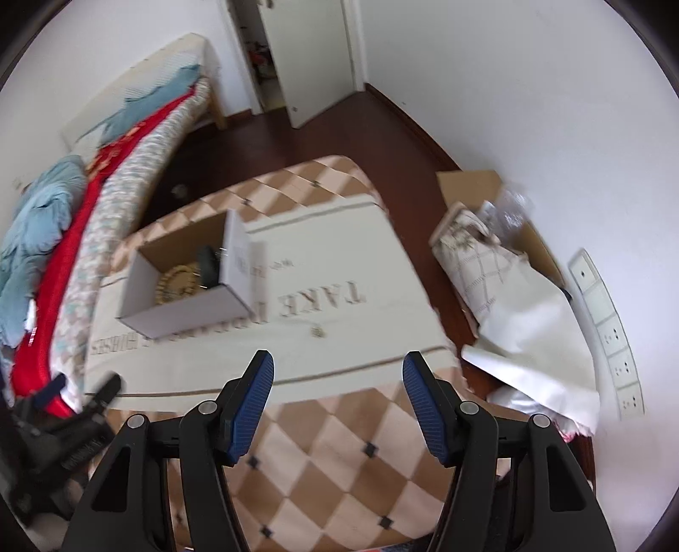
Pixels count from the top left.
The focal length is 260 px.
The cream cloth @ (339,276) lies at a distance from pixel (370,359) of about 107 millimeters.
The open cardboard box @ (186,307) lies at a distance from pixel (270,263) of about 125 millimeters.
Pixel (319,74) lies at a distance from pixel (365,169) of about 944 millimeters.
